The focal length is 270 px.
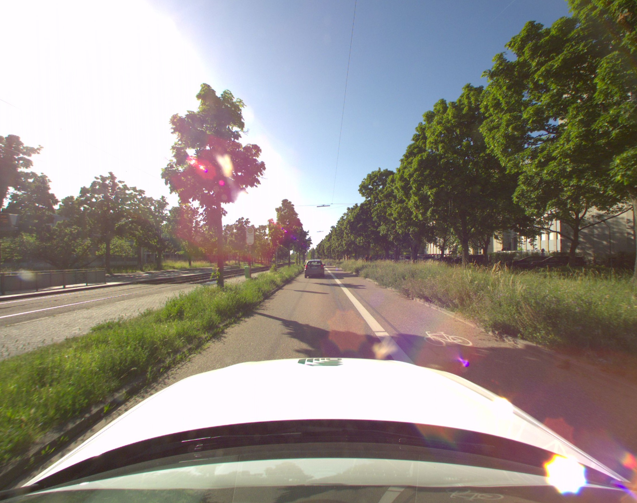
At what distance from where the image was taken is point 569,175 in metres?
8.41

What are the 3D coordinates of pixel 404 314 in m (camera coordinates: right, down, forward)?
(2.32, 1.67, 7.22)

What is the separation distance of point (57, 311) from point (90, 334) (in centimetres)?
580

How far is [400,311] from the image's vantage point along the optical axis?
7658mm

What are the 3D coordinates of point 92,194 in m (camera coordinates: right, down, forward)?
(-27.48, -6.85, 32.61)

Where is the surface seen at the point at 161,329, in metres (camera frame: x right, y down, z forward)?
(-2.49, 1.23, 4.24)

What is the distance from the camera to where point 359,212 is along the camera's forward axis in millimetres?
42692

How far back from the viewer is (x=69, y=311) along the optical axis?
26.9 feet

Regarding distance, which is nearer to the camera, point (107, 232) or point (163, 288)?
point (163, 288)

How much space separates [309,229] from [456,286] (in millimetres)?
60966

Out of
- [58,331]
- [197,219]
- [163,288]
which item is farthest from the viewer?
[197,219]

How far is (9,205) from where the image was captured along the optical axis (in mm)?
23779

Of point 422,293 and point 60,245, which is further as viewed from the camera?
point 60,245

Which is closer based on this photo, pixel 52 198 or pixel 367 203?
pixel 52 198

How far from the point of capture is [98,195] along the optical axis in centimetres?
3336

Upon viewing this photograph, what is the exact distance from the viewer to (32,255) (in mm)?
31544

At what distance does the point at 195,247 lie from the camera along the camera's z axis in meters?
57.7

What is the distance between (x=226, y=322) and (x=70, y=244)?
4179cm

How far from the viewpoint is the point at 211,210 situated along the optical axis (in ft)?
30.8

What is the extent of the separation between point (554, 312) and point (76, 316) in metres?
10.2

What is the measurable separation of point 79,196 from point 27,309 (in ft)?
109

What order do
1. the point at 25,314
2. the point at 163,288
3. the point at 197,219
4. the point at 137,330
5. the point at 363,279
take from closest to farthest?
the point at 137,330 < the point at 25,314 < the point at 163,288 < the point at 363,279 < the point at 197,219

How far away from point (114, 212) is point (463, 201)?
126ft
